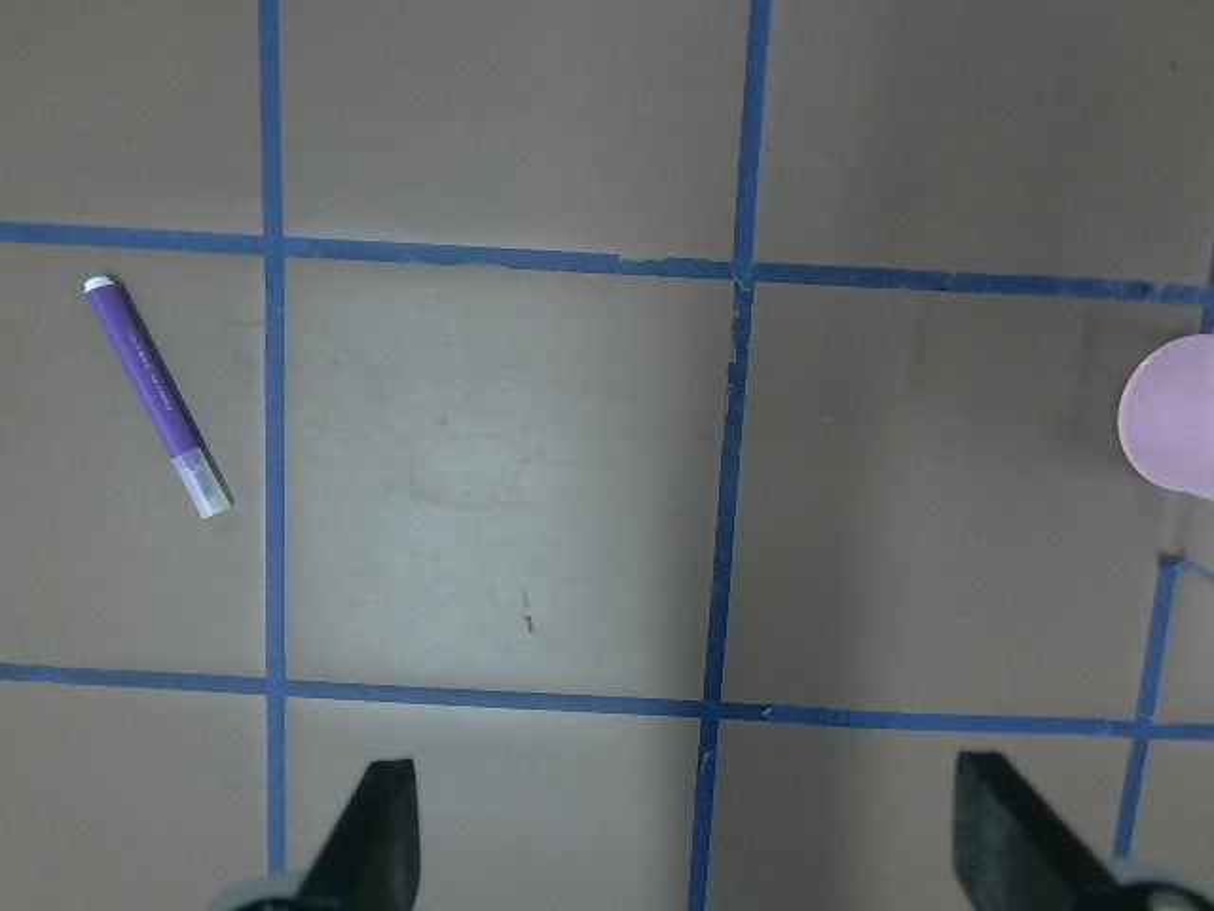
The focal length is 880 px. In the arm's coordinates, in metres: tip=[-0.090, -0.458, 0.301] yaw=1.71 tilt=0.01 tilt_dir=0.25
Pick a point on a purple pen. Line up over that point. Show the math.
Purple pen: at (145, 371)
Spot straight below the gripper: (638, 493)
Offset right in the image: about -0.252 m
Offset up in the image: about 0.072 m
Image right, in the arm's axes = (cos(yaw), sin(yaw)) = (cos(1.71), sin(1.71)) = (-0.139, 0.990)
Image up, in the arm's axes = (-sin(yaw), cos(yaw)) = (-0.990, -0.139)
Move = offset right * image right + offset up * image up = -0.252 * (-0.139, 0.990) + 0.072 * (-0.990, -0.139) = (-0.036, -0.259) m
Goal = tip + move = (-0.090, -0.458) + (-0.036, -0.259) = (-0.126, -0.717) m
Length of the move = sqrt((-0.036)^2 + (-0.259)^2) = 0.261 m
Lined up before moving (within 0.02 m)? 0.261 >= 0.02, so no
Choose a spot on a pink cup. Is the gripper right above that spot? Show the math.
Pink cup: at (1165, 418)
Spot straight below the gripper: (638, 493)
Offset right in the image: about 0.254 m
Offset up in the image: about 0.037 m
Image right, in the arm's axes = (cos(yaw), sin(yaw)) = (cos(1.71), sin(1.71)) = (-0.139, 0.990)
Image up, in the arm's axes = (-sin(yaw), cos(yaw)) = (-0.990, -0.139)
Move = offset right * image right + offset up * image up = 0.254 * (-0.139, 0.990) + 0.037 * (-0.990, -0.139) = (-0.072, 0.246) m
Goal = tip + move = (-0.090, -0.458) + (-0.072, 0.246) = (-0.162, -0.212) m
Length of the move = sqrt((-0.072)^2 + 0.246^2) = 0.256 m
Lined up (within 0.02 m)? 0.256 >= 0.02, so no
